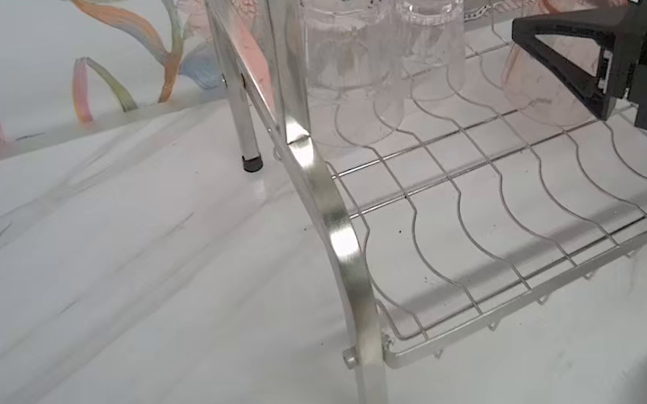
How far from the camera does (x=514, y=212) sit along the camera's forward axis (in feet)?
1.325

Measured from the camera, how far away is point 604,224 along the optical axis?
1.277ft

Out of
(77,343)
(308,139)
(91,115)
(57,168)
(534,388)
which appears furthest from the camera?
(91,115)

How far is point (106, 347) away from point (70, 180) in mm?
159

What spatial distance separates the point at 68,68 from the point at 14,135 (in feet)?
0.264

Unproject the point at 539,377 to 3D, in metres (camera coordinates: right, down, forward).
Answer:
(0.131, 0.099, 0.320)

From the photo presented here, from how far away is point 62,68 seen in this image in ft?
1.665

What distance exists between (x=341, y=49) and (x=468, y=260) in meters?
0.162

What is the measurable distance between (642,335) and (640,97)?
0.467 feet

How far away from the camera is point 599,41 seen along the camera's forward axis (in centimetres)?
28.7

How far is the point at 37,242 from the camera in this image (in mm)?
422

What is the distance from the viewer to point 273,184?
444 millimetres

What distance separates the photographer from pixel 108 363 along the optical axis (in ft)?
1.161

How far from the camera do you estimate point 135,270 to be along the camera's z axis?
1.306 feet

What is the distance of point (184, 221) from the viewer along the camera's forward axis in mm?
425

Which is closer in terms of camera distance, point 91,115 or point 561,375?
point 561,375

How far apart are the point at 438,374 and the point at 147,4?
38.7 centimetres

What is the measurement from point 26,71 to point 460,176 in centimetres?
38.1

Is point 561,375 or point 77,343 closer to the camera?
point 561,375

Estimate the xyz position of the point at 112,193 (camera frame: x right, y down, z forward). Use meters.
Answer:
(-0.162, -0.008, 0.449)

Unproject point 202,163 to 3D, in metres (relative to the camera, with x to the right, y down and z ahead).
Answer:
(-0.096, -0.031, 0.464)

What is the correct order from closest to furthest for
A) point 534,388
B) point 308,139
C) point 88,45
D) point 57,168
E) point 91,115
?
point 308,139
point 534,388
point 57,168
point 88,45
point 91,115

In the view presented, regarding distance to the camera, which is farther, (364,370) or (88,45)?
(88,45)
